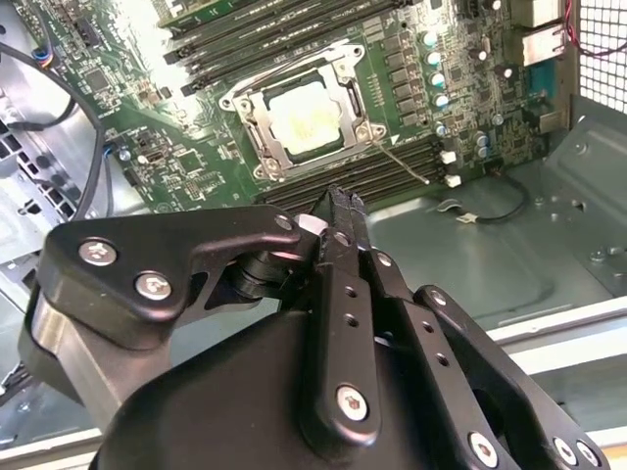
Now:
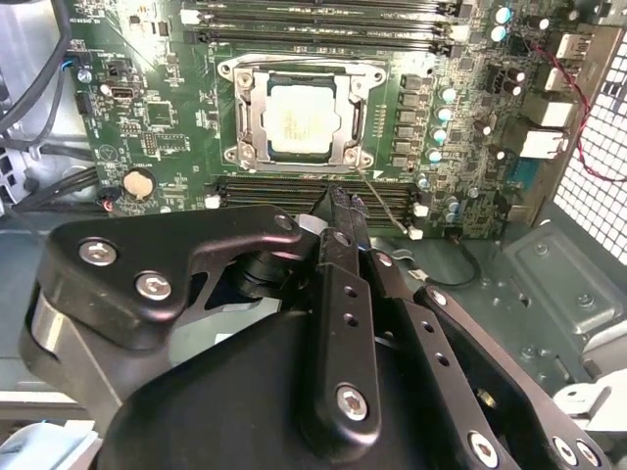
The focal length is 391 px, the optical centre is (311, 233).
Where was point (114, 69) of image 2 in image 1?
[142, 140]
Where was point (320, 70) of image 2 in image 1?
[304, 69]
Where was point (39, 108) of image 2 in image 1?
[103, 194]
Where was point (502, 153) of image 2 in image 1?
[508, 70]
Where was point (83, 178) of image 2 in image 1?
hidden
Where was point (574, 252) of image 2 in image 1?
[616, 138]
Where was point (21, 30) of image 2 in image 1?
[72, 141]
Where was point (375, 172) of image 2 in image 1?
[392, 138]
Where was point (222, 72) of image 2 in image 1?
[225, 107]
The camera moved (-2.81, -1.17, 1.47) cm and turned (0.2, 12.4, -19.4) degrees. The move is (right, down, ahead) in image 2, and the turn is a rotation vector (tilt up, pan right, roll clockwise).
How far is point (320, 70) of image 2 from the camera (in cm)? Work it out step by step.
Match in image 1: (304, 69)
Lens distortion: small
With the camera's turn undone = (304, 69) rotated by (-0.2, -12.4, 19.4) degrees = (276, 61)
Shift in x = 276 − 320 = -44 px
Pixels from centre = 276 − 311 = -35 px
Depth = (focal length × move right − pixels from centre × move ahead) ÷ shift = (391 × (-2.81) − (-35) × 1.47) ÷ (-44) = (-1098.71 − (-51.45)) ÷ (-44) = -1047.26 ÷ (-44) = 23.8 cm
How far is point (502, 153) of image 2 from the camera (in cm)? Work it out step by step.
Match in image 1: (508, 70)
Lens distortion: small
With the camera's turn undone = (508, 70) rotated by (-0.2, -12.4, 19.4) degrees = (450, 141)
Shift in x = 450 − 502 = -52 px
Pixels from centre = 450 − 311 = 139 px
Depth = (focal length × move right − pixels from centre × move ahead) ÷ shift = (391 × (-2.81) − 139 × 1.47) ÷ (-52) = (-1098.71 − 204.33) ÷ (-52) = -1303.04 ÷ (-52) = 25.1 cm
